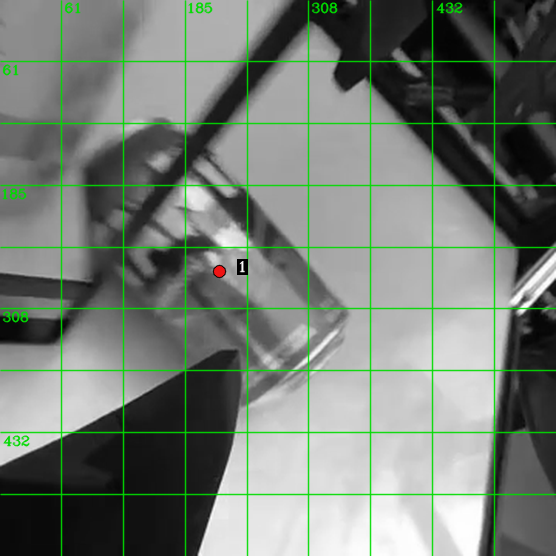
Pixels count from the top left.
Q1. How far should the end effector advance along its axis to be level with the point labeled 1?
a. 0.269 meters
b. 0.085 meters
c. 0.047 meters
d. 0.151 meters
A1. b. 0.085 meters

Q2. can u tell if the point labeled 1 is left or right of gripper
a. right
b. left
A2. b. left

